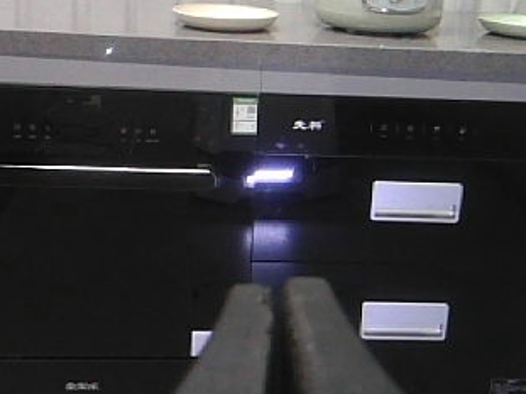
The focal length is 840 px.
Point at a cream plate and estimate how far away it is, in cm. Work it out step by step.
Pixel: (205, 17)
Edges: (178, 17), (276, 17)
Size in pixels = 276 − 178 = 98 px
True size ≈ 17.4 cm
Depth = focal length × true size / size in pixels = 840 × 17.4 / 98 = 149.1 cm
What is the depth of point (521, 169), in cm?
150.1
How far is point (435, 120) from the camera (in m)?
1.46
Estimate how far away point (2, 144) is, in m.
1.40
